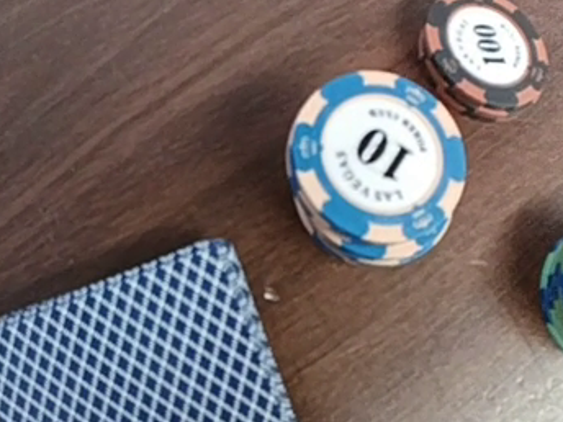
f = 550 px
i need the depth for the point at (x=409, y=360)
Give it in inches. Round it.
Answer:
approx. 5 inches
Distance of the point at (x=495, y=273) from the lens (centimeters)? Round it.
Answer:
approx. 15 centimeters
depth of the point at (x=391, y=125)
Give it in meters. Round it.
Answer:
approx. 0.12 meters
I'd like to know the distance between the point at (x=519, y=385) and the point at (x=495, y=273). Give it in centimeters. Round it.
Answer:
approx. 3 centimeters
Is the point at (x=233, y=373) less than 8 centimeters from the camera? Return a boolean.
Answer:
false
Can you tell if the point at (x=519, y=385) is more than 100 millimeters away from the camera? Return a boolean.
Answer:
true
